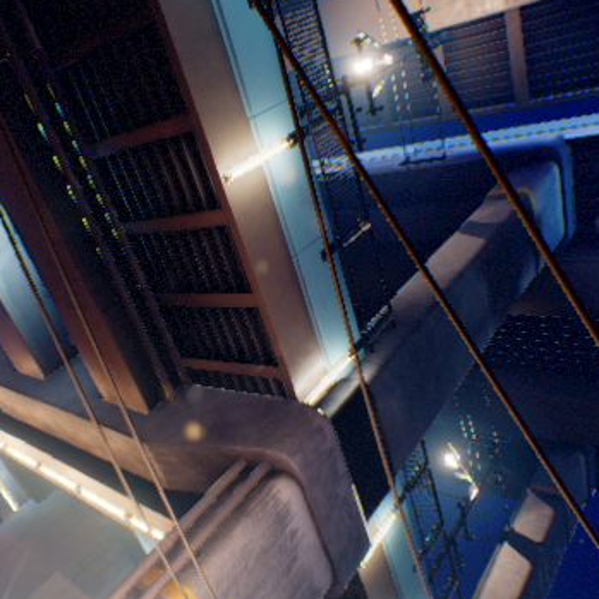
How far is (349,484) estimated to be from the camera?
11753 millimetres

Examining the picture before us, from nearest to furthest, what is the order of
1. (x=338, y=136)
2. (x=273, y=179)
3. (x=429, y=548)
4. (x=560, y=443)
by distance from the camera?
(x=338, y=136), (x=273, y=179), (x=429, y=548), (x=560, y=443)

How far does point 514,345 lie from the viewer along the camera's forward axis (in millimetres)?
27806

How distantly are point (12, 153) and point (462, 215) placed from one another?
21004 mm

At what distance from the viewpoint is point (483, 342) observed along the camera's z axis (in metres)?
17.4

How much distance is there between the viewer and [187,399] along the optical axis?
12.7 m

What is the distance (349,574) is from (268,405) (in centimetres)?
412

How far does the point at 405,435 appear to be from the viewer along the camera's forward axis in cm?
1390

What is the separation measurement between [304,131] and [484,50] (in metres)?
13.0

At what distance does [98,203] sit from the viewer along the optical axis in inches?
451

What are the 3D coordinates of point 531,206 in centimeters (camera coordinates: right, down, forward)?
(762, -306, 1977)

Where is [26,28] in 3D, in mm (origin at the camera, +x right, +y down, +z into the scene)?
(-5082, -4999, 9799)

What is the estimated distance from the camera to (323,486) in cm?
1103

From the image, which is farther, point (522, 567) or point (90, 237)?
point (522, 567)

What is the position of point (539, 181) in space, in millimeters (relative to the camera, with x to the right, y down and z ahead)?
(8185, -4069, 20548)

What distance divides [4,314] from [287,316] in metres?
9.55

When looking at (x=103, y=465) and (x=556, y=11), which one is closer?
(x=103, y=465)

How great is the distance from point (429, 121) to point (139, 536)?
19.6m

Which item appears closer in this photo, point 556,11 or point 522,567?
point 556,11

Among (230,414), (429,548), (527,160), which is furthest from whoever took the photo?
(527,160)

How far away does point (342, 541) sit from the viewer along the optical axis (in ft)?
38.3

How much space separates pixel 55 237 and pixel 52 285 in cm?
179

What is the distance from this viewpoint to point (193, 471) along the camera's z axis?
11.6 metres
